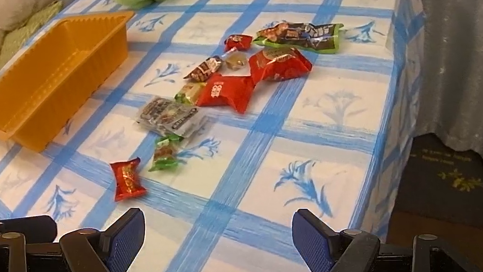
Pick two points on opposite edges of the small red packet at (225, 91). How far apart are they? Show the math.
Real size: about 5.3 cm
Edges: (204, 87), (251, 96)
Size in the image = sqrt((251 - 204)^2 + (96 - 87)^2) = 48 px
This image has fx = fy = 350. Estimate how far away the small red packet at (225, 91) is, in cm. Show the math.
Distance = focal length * real size / size in the image = 350 * 5.3 / 48 = 38.6 cm
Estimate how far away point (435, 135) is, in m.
1.05
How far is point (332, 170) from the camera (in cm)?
27.7
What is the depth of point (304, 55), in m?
0.40
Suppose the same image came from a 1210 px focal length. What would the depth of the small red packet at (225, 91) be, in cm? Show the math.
Distance = focal length * real size / size in the image = 1210 * 5.3 / 48 = 133.6 cm
